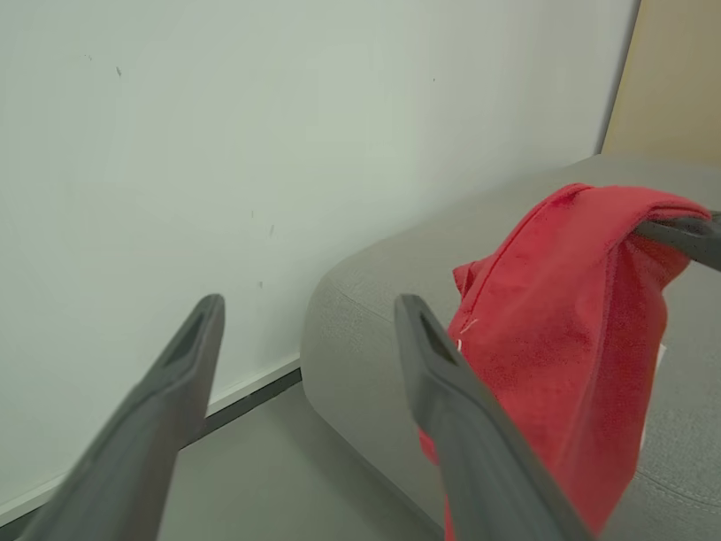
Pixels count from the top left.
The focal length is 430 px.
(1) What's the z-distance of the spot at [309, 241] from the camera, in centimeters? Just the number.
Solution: 75.9
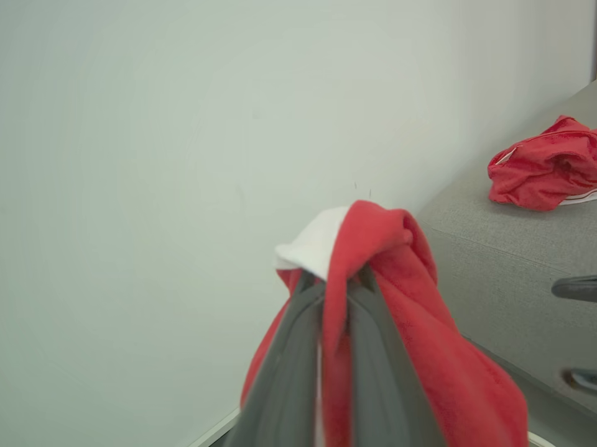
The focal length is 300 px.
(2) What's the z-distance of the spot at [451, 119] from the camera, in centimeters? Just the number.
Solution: 76.1
